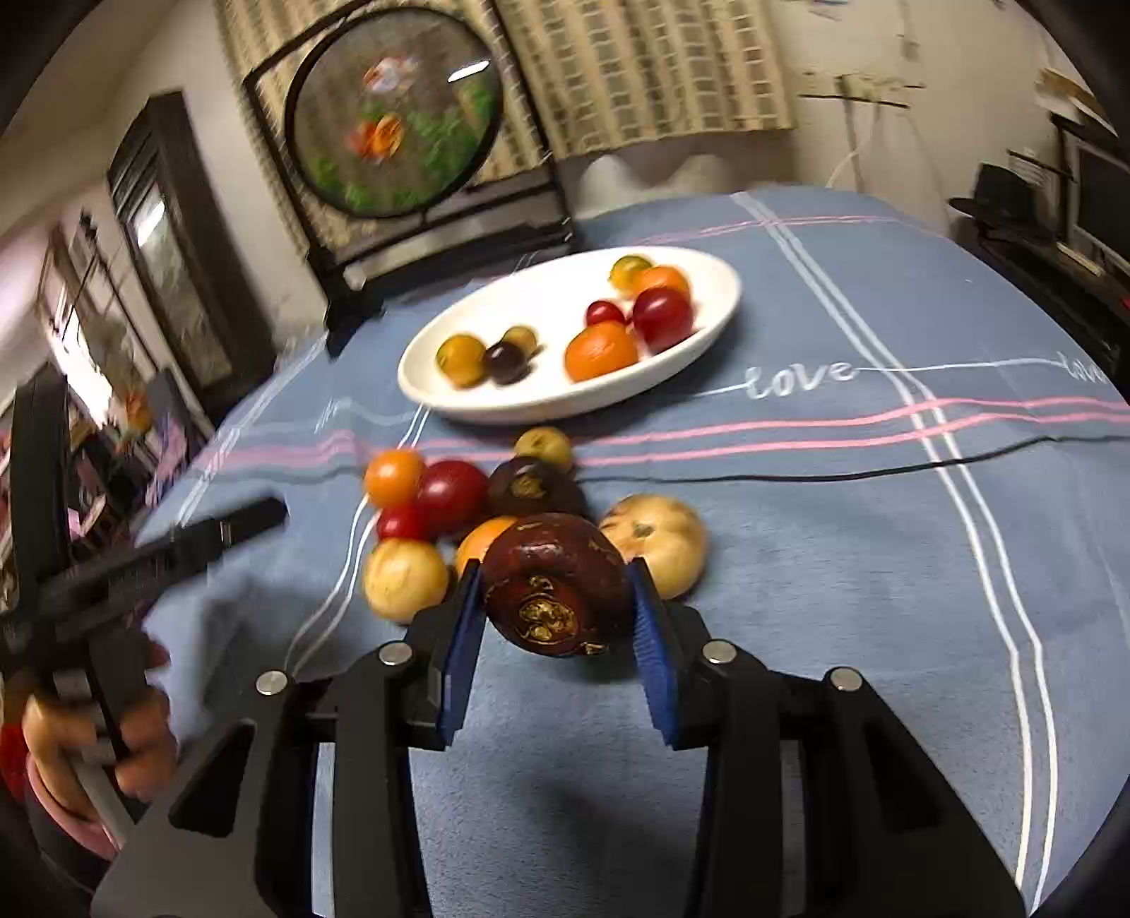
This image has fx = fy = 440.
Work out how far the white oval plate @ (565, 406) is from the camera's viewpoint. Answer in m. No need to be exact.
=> approximately 0.22 m
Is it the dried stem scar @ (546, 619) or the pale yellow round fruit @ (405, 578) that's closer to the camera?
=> the dried stem scar
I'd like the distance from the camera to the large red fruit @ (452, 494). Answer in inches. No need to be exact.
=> approximately 8 in
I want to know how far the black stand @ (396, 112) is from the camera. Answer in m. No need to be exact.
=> approximately 0.36 m
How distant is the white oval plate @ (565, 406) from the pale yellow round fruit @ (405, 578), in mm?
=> approximately 113 mm
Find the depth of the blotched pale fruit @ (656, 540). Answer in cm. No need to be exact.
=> approximately 14 cm
